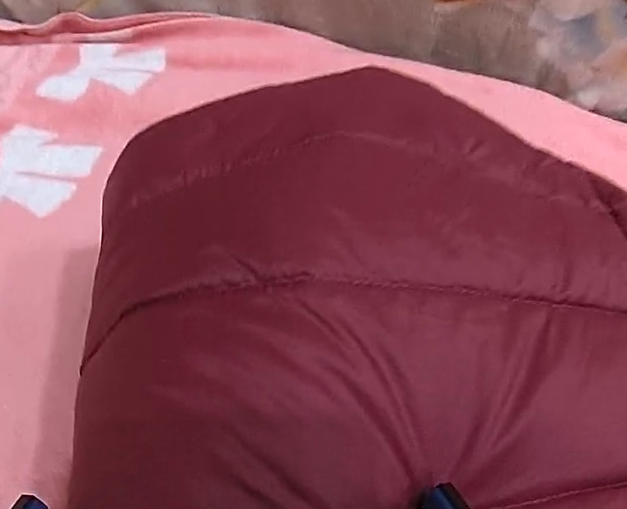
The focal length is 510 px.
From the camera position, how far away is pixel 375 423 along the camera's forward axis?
0.111 m

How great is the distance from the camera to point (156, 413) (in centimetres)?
10.9

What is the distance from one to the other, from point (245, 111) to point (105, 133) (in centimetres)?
20.6

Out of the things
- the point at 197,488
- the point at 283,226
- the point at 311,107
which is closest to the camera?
the point at 197,488

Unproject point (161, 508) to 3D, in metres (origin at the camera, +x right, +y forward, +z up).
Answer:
(-0.032, 0.094, -0.053)

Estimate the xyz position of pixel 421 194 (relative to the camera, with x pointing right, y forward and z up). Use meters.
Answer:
(0.034, 0.158, 0.019)

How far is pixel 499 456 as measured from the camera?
0.111 metres

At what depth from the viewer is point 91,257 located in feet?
0.854

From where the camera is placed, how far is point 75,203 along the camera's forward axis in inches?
11.54

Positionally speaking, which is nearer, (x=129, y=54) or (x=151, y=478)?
(x=151, y=478)

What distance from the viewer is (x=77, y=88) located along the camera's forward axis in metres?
0.373

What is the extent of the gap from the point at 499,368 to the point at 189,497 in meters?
0.083

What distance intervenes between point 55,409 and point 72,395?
0.010 meters

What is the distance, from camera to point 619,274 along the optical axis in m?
0.160

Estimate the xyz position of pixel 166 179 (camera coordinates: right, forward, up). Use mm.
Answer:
(-49, 166, 27)

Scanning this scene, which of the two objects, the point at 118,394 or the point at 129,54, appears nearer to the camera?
the point at 118,394

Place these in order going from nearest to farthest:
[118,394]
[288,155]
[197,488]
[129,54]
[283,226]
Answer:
[197,488] < [118,394] < [283,226] < [288,155] < [129,54]

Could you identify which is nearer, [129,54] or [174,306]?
[174,306]

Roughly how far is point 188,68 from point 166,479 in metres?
0.384

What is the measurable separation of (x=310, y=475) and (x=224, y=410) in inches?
0.94

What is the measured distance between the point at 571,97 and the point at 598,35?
0.273ft

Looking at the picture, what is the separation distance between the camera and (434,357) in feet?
0.405

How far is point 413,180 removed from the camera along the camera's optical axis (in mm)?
161
